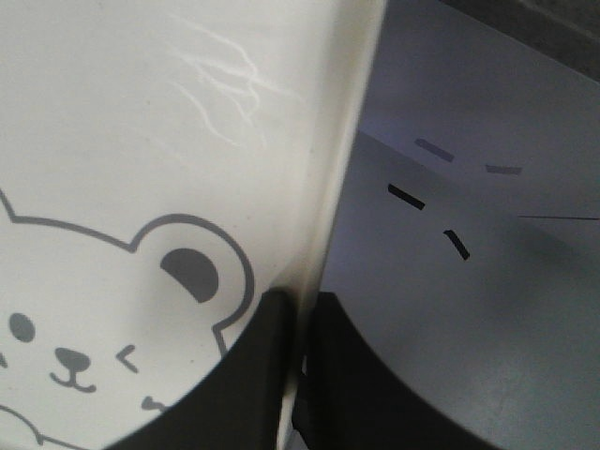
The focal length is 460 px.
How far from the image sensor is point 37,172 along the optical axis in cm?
13.2

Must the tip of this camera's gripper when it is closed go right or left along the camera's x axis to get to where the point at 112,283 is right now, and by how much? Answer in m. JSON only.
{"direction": "left", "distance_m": 0.055}

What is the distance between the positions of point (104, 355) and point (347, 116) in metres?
0.105

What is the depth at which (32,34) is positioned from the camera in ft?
0.377

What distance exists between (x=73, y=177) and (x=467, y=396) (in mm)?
1030

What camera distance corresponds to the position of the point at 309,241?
0.389 ft

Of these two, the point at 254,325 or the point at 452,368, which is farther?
the point at 452,368

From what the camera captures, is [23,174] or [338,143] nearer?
[338,143]

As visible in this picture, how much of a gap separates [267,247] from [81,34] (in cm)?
7.0

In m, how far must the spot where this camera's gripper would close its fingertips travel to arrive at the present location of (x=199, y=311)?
0.032

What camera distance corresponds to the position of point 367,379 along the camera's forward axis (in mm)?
78

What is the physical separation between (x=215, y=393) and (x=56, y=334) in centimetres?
9.7

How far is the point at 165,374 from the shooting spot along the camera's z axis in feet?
0.472

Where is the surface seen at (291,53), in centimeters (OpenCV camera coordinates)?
(-0.1, -3.6, 10.7)

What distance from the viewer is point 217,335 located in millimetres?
136

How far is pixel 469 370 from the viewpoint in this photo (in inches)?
35.72

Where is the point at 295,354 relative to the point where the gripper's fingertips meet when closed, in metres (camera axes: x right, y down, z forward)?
(-0.001, 0.005, -0.008)

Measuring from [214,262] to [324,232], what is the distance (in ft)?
0.110

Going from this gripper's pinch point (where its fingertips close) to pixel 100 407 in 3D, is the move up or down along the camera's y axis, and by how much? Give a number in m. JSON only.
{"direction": "down", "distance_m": 0.034}

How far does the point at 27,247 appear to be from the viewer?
5.48 inches

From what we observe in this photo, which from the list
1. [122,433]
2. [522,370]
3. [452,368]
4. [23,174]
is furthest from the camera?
[522,370]

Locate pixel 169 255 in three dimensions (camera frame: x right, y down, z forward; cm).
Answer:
(-3.6, 1.3, 13.1)

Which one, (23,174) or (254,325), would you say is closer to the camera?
(254,325)

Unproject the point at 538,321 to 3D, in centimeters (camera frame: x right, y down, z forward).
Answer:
(57.0, 26.4, 110.7)

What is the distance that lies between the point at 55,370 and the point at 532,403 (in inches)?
40.72

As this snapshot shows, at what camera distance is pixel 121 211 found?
0.429 feet

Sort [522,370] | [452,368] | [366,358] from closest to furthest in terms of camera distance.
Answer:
[366,358]
[452,368]
[522,370]
